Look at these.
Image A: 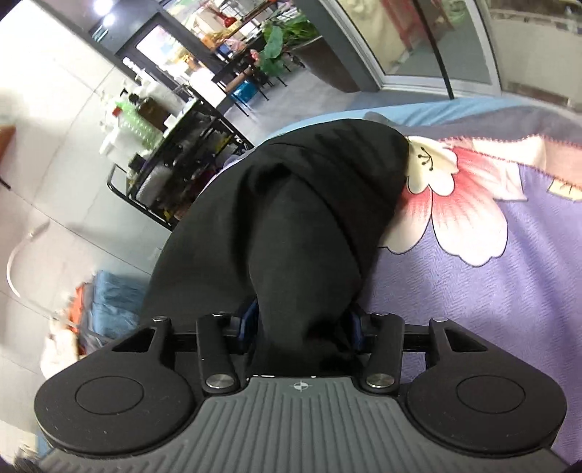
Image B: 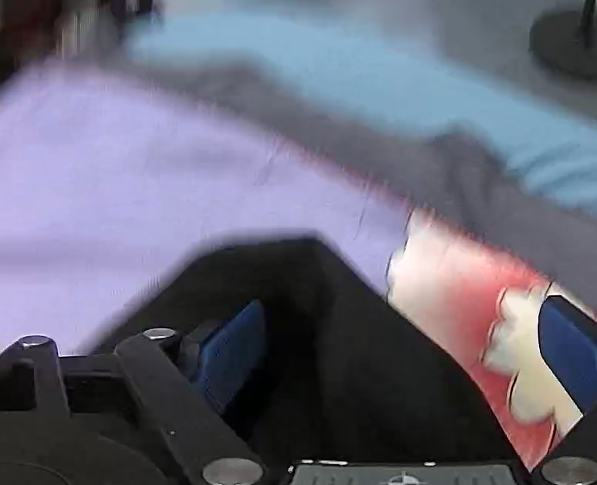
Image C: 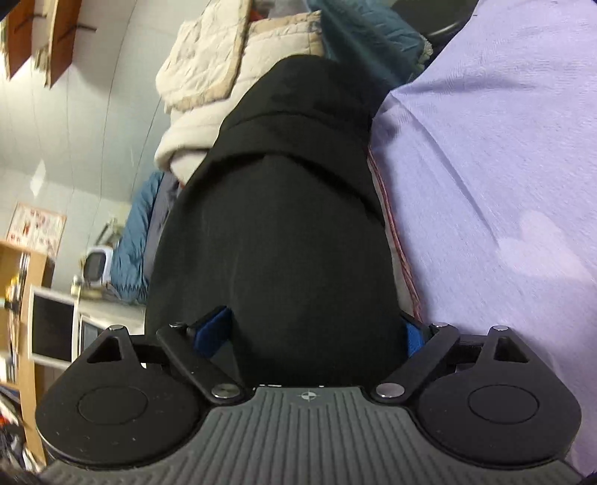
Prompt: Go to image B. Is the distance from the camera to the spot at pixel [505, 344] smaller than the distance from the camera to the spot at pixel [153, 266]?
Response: Yes.

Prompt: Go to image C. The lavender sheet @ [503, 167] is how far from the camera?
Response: Around 0.11 meters.

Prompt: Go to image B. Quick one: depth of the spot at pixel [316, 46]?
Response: Around 0.40 meters.

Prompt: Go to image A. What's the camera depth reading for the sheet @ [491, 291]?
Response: Around 0.13 meters.

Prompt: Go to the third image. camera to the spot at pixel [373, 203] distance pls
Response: Around 0.16 meters.

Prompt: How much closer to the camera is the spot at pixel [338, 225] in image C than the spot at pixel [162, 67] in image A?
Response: 3.24 meters.

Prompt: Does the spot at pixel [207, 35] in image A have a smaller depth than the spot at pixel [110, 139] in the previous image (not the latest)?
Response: No.

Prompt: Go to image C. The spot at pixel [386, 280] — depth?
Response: Around 0.13 meters.

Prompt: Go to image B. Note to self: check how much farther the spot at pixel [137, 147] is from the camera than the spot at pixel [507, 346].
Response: Around 0.10 meters.

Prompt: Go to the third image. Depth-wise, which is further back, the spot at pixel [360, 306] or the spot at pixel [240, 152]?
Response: The spot at pixel [240, 152].

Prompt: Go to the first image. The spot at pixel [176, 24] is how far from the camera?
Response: Around 3.06 meters.

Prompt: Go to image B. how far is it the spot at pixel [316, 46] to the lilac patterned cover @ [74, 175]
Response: Around 0.19 meters.

